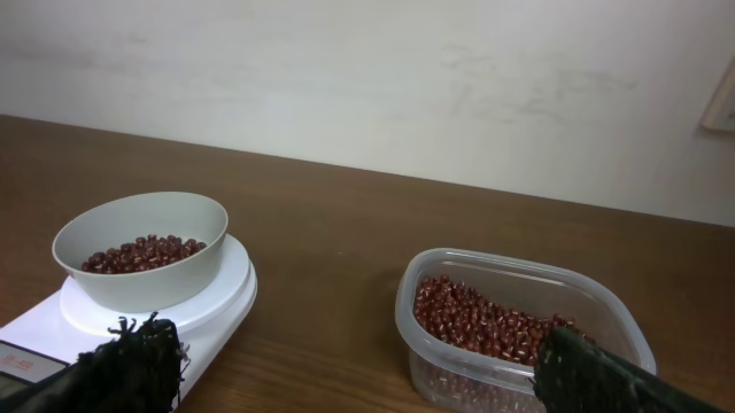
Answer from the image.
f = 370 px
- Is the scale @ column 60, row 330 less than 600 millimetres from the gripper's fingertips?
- Yes.
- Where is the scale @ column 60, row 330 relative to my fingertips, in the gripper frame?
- Left 226 millimetres, down 126 millimetres, forward 136 millimetres.
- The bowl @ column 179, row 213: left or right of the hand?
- Left.
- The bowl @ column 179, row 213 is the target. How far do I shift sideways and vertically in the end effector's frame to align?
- Left 172 millimetres, down 78 millimetres.
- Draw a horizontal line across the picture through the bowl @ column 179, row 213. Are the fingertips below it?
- Yes.
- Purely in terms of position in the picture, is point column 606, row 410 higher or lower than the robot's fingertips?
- Lower.
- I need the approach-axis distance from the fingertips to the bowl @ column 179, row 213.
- Around 236 millimetres.
